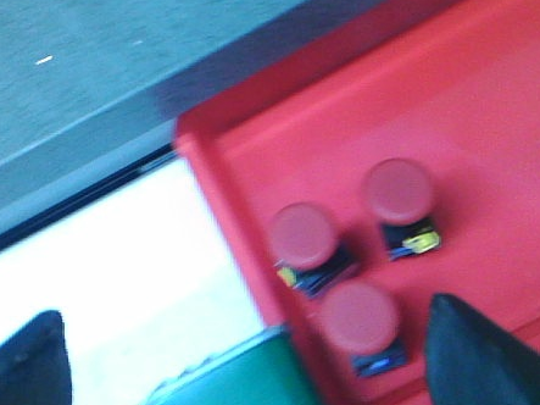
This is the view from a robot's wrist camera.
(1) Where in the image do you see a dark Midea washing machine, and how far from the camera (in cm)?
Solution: Not in this picture
